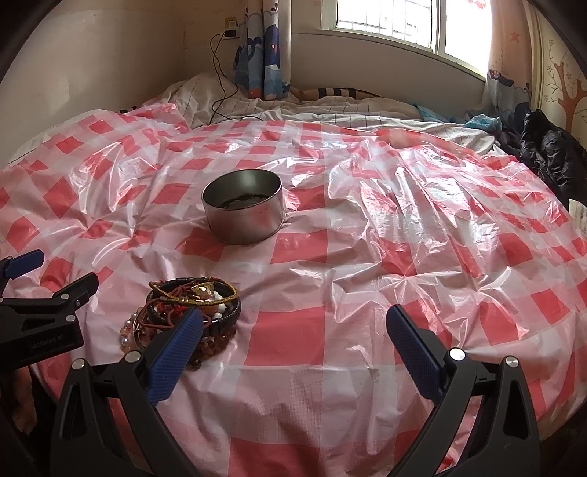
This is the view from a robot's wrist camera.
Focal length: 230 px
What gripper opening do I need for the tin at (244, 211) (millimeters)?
92mm
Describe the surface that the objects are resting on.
The objects are on a bed-like surface covered with a shiny red and white checked plastic sheet.
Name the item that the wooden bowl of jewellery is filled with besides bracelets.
The bowl is black, not wooden; it also holds beads.
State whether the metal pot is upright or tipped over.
Upright
